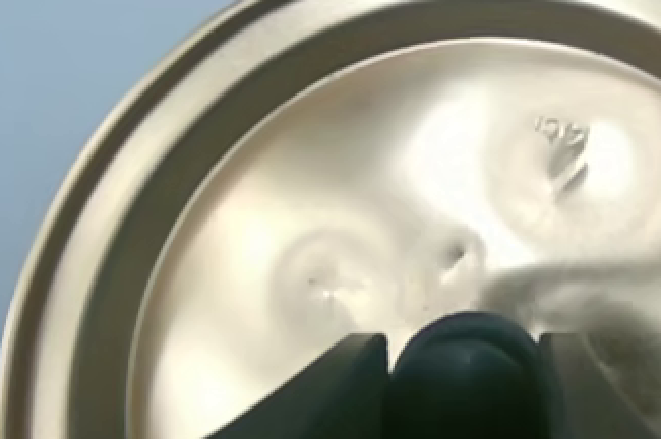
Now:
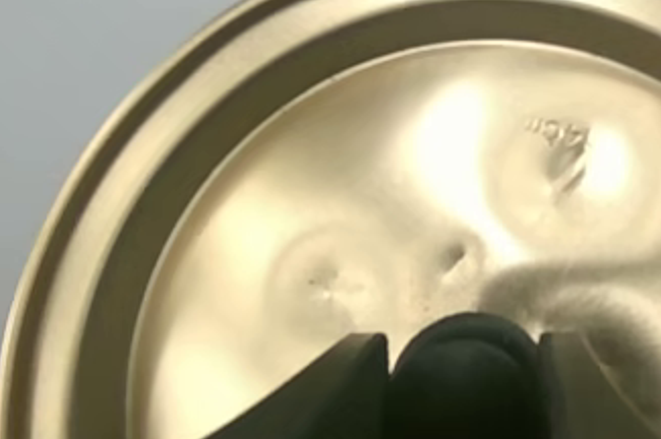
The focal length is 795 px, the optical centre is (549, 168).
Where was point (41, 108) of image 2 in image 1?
out of view
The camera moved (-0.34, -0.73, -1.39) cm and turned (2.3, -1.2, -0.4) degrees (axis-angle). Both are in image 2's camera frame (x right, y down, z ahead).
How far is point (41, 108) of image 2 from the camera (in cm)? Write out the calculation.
Match in image 1: out of view, so can't triangulate
Depth ≈ 35.2 cm
